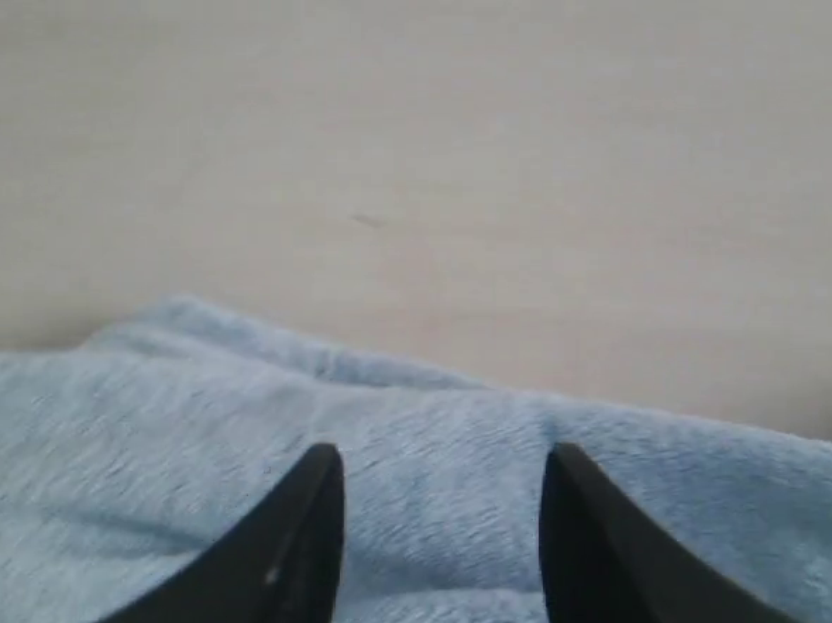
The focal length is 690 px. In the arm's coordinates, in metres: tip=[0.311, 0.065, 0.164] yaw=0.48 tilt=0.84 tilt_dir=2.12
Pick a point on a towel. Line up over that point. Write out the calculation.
Towel: at (145, 436)
Where the gripper would land: (469, 583)
Error right in the image ≈ -0.113 m
Error up in the image ≈ 0.047 m
Image right, in the arm's axes = (cos(yaw), sin(yaw)) = (cos(0.48), sin(0.48)) = (0.887, 0.462)
Image up, in the arm's axes = (-sin(yaw), cos(yaw)) = (-0.462, 0.887)
Move = error right · image right + error up · image up = -0.113 · (0.887, 0.462) + 0.047 · (-0.462, 0.887) = (-0.122, -0.011) m
Target = tip + move = (0.311, 0.065) + (-0.122, -0.011) = (0.189, 0.054) m
Length of the move = √((-0.122)² + (-0.011)²) = 0.122 m
Already lined up (within 0.02 m)? 0.122 ≥ 0.02, so no
